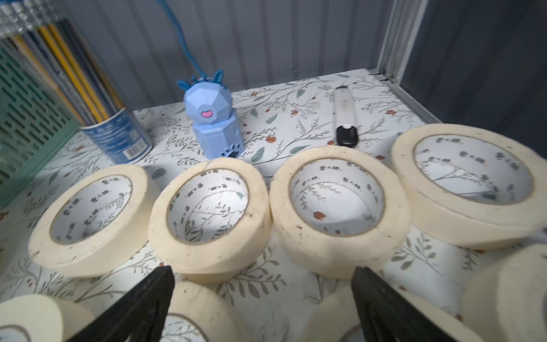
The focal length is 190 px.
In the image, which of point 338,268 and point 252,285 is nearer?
point 338,268

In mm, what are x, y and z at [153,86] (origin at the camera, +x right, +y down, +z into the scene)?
(-261, -177, 448)

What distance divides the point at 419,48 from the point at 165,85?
1.805 feet

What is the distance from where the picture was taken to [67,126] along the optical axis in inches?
15.10

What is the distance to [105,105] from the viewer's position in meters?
0.265

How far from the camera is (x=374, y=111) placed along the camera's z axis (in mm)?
310

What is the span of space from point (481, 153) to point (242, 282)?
26.5 cm

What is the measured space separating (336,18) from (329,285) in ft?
1.486

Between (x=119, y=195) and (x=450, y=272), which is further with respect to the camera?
(x=119, y=195)

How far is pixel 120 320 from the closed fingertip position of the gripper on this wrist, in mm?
58

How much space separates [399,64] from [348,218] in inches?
16.87

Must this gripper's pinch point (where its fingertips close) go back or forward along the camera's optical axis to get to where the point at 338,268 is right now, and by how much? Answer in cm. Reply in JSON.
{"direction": "forward", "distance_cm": 4.5}

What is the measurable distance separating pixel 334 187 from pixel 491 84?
0.268 metres

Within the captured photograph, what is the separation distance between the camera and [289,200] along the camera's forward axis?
0.175 meters

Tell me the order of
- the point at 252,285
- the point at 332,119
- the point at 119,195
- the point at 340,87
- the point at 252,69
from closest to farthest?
the point at 252,285 < the point at 119,195 < the point at 332,119 < the point at 340,87 < the point at 252,69

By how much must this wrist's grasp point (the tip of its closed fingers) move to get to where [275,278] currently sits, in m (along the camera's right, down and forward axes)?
(0.008, 0.039, 0.072)

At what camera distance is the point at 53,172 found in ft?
1.031

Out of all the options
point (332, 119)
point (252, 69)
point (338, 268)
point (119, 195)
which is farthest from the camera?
point (252, 69)

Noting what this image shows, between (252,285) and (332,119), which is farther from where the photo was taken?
(332,119)

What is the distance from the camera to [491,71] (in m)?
0.262

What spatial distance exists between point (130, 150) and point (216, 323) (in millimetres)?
272

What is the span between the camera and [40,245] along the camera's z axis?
179mm

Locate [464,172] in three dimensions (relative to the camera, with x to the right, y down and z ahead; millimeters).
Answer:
(220, 5, 211)

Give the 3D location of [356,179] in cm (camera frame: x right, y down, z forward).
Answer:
(9.5, 1.1, 19.9)

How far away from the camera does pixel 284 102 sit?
0.365m

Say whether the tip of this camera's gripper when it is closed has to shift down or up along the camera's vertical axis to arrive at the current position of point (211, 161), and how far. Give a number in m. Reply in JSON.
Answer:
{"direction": "up", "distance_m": 0.058}

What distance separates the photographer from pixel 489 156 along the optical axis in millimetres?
190
